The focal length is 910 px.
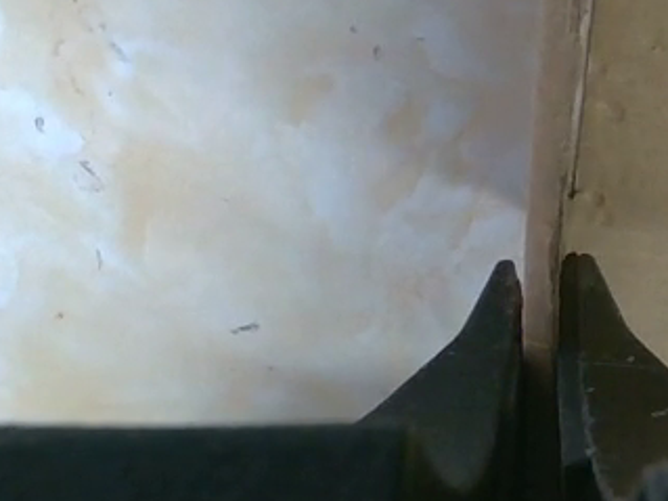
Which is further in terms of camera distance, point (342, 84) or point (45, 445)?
point (342, 84)

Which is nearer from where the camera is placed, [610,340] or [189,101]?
[610,340]

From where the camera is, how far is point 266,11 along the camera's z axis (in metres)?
0.164

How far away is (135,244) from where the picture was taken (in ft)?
0.644

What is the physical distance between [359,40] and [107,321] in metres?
0.086

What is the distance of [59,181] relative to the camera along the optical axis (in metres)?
0.196

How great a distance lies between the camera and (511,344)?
10.2cm

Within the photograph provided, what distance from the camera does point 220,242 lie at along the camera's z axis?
189mm

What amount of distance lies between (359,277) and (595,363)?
89 mm

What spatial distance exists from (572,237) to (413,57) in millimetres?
43

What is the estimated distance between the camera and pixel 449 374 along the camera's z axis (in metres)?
0.096

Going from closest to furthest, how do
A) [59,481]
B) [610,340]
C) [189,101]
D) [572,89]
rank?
1. [59,481]
2. [610,340]
3. [572,89]
4. [189,101]

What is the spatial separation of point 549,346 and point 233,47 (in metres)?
0.092

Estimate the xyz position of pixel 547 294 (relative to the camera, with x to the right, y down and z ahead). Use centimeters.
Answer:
(2.9, 0.6, 12.0)

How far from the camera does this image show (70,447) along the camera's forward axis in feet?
0.124

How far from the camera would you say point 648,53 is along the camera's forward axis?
0.460 feet

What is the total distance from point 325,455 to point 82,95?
0.527 feet

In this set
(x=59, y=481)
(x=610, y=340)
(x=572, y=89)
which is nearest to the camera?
(x=59, y=481)

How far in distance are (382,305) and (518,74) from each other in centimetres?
5.5

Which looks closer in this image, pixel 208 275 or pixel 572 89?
pixel 572 89

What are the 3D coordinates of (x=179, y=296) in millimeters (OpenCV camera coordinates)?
(-30, 9, 198)

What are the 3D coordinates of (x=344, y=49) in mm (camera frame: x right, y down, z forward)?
(2, -36, 161)

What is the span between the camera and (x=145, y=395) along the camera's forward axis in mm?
214
